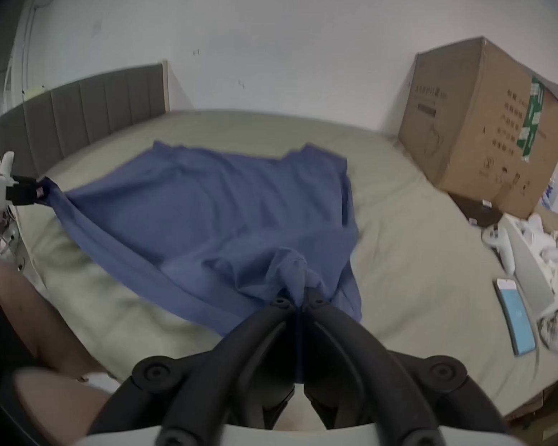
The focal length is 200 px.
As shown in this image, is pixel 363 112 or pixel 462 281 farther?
pixel 363 112

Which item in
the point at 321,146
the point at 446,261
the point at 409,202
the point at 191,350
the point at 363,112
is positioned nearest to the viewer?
the point at 191,350

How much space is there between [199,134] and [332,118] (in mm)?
702

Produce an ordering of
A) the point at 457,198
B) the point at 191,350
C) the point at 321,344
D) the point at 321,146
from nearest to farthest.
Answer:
the point at 321,344 < the point at 191,350 < the point at 457,198 < the point at 321,146

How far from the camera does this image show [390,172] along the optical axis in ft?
1.709

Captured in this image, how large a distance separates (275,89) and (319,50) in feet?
1.081

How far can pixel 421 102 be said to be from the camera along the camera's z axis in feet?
2.014

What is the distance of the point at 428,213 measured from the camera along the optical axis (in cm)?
37.9

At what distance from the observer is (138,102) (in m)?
0.883

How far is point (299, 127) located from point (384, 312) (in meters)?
0.783

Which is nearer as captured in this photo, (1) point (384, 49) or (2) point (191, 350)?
(2) point (191, 350)

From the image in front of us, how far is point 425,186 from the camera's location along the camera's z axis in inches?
18.85

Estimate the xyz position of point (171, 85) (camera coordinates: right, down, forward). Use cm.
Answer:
(-76.4, -91.2, 105.6)

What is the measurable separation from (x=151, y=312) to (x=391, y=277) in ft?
1.023

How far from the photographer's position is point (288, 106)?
998 millimetres

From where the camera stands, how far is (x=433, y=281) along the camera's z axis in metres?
0.241

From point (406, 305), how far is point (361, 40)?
112.5 centimetres

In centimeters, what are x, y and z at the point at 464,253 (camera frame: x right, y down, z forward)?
(35.8, 6.9, 28.2)

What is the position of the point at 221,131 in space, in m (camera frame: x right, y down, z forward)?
(-0.229, -0.347, 0.711)

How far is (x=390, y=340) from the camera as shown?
18.4 centimetres

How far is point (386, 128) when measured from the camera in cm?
91.6

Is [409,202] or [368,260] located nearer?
[368,260]

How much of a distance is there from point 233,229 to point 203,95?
1201mm
